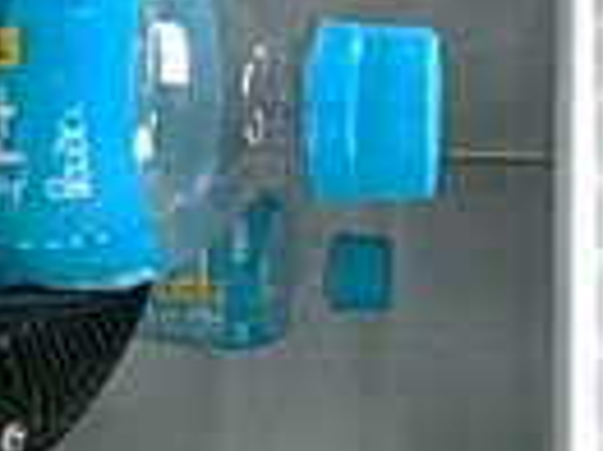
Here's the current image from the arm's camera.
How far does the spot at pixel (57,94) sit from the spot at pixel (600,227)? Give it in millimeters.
105 mm.
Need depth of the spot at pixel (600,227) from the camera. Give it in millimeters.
195 mm.
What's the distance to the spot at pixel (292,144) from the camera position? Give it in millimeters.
185 mm.
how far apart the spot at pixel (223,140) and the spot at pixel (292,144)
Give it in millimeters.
16 mm.
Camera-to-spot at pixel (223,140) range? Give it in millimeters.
173 mm.
